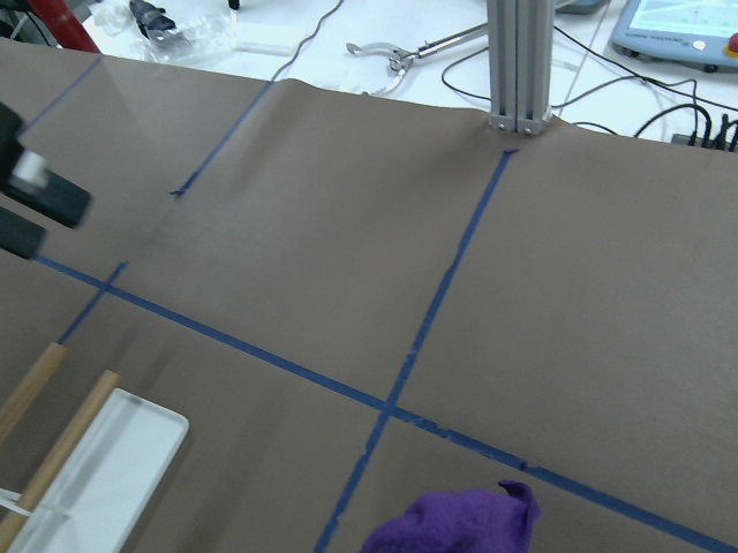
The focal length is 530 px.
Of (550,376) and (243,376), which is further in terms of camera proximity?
(243,376)

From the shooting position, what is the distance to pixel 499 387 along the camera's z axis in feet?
1.594

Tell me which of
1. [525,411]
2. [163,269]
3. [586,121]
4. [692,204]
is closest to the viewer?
[525,411]

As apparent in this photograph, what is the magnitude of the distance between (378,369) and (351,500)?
12.3 centimetres

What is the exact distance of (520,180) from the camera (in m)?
0.616

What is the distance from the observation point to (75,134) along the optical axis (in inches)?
34.65

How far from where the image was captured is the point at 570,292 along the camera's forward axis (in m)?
0.523

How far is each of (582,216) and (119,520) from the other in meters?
0.550

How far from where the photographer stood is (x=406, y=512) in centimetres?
39.3

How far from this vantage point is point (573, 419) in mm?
456

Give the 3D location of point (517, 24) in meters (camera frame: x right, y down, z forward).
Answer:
(0.148, -0.252, 0.537)

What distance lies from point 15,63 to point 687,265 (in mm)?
1243

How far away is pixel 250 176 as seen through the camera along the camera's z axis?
0.724m

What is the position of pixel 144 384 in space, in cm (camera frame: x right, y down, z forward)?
(-24.3, 11.8, 57.5)

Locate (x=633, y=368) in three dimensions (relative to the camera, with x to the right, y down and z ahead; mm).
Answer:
(232, 82, 469)

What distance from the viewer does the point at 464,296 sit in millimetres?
547

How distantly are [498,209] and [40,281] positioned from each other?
59.3cm

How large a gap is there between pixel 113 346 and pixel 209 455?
19.6 cm

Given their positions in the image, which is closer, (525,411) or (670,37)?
(525,411)

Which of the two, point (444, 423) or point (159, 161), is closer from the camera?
point (444, 423)

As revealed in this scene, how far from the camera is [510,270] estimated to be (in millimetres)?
552

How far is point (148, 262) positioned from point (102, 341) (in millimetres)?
114

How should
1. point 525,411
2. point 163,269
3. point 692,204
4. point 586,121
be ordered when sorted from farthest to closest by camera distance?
1. point 586,121
2. point 163,269
3. point 692,204
4. point 525,411
